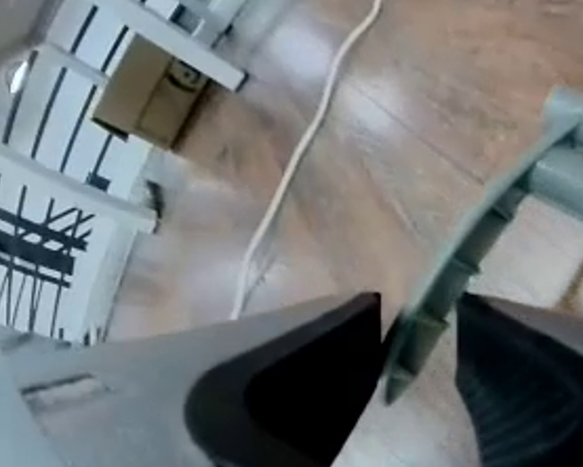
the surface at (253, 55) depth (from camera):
778 mm.
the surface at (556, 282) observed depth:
158 mm.
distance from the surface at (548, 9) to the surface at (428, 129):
164 mm.
